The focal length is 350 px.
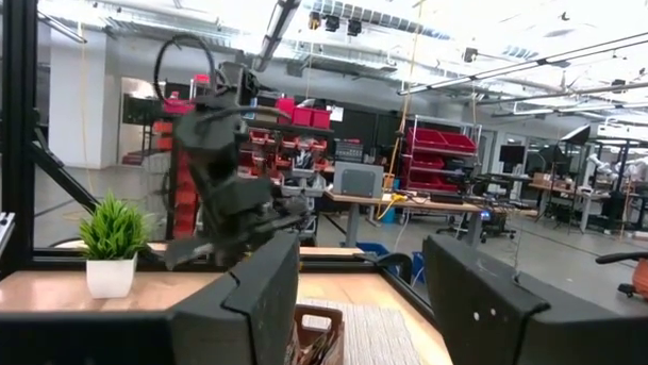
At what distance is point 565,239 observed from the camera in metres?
4.516

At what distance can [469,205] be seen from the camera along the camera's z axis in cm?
271.8

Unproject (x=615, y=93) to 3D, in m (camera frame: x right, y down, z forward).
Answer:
(4.273, -1.308, 4.960)

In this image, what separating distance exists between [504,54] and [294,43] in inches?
113.94

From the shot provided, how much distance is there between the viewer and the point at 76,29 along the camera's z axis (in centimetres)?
442.0

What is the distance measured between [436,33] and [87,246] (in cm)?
460.4

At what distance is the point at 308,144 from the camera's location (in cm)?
230.2

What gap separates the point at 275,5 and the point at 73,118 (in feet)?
9.886

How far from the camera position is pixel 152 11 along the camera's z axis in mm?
4190

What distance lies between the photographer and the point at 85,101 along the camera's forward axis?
454.7 cm

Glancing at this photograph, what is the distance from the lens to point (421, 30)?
427.4cm

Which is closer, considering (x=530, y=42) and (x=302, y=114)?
(x=302, y=114)

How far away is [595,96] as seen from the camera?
5.068 m

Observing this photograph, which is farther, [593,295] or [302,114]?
[593,295]

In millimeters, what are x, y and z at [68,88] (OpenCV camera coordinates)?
(-3311, -1214, 4478)

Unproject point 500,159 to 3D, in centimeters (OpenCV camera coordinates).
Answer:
(251.2, -33.1, 485.8)

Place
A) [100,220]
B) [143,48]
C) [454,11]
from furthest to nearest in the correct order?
1. [143,48]
2. [454,11]
3. [100,220]

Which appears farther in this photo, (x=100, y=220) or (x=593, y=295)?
(x=593, y=295)

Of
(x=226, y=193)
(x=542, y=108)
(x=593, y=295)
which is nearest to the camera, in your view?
(x=226, y=193)

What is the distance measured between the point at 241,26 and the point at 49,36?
2.407 m

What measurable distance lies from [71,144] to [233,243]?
5.241 meters

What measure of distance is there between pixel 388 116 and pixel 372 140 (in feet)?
1.370

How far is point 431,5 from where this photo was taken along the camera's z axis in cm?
383.5
